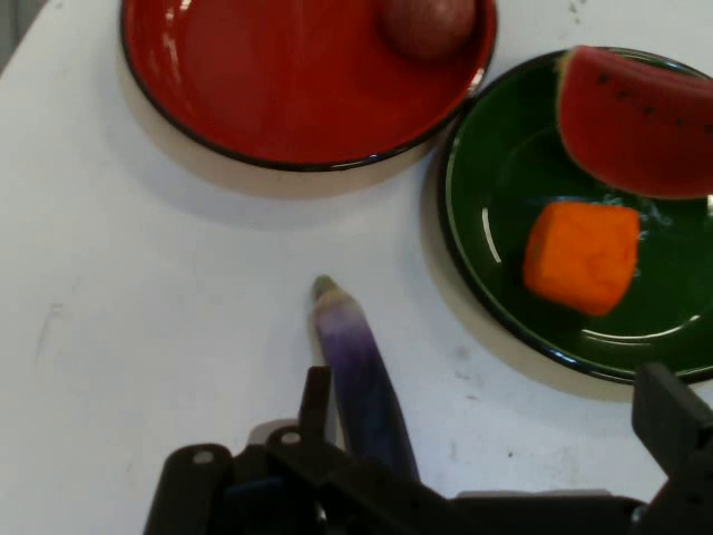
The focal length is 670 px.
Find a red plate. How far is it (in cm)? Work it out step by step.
Pixel: (267, 100)
Edges: (139, 85), (472, 85)
Size in the image = 472 − 139 = 333 px
Actual size ≈ 20.6 cm
Depth = focal length × actual size / size in the image = 670 × 20.6 / 333 = 41.4 cm
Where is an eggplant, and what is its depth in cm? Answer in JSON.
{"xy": [359, 378], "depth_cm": 35.3}
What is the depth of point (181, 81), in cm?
45.4
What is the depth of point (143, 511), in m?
0.35
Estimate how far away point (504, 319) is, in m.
0.37
